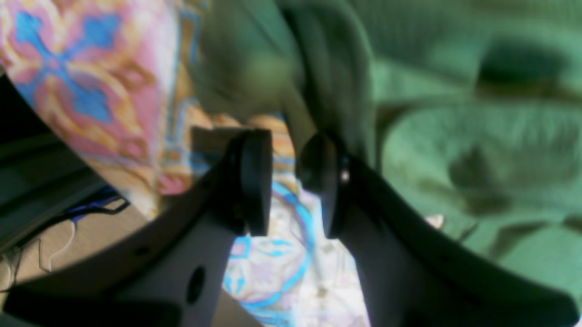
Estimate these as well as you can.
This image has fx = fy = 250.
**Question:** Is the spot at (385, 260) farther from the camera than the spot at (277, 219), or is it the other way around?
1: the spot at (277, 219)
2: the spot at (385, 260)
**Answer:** 1

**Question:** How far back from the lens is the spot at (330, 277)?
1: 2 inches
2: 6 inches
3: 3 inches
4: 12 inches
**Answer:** 2

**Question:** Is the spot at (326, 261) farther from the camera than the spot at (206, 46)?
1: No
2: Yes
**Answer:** 2

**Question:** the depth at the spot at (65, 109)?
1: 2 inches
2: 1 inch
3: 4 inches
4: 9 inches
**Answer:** 3

